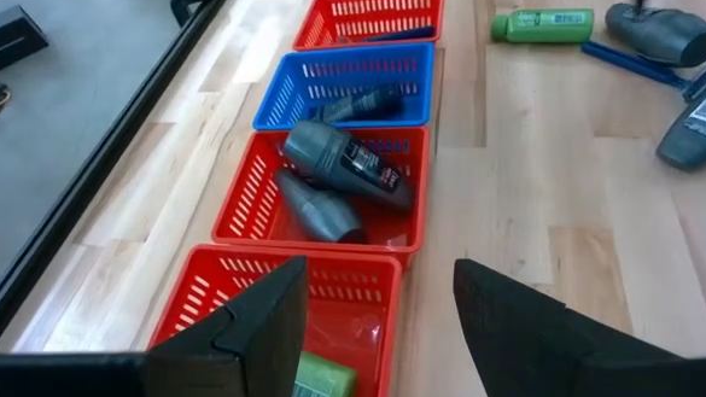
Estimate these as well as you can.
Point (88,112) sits eight feet from the camera.
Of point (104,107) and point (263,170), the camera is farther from point (104,107).
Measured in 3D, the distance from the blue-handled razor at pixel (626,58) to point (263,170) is one foot.
